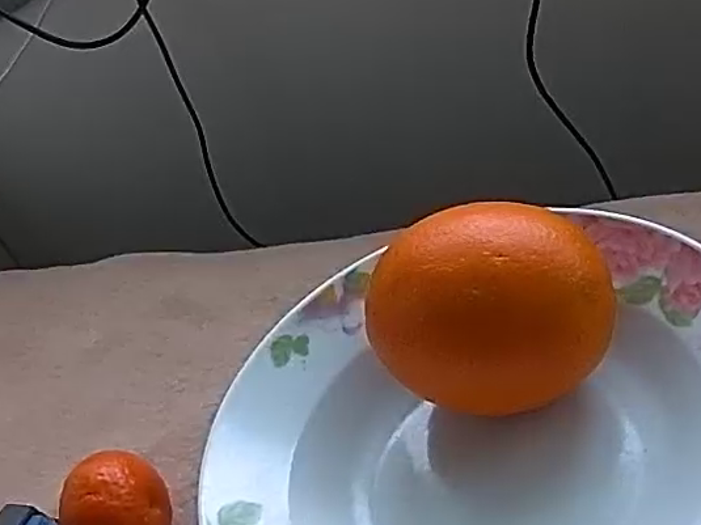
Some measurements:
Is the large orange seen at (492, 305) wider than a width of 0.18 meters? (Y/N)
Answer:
N
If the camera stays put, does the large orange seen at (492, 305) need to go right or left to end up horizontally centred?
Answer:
left
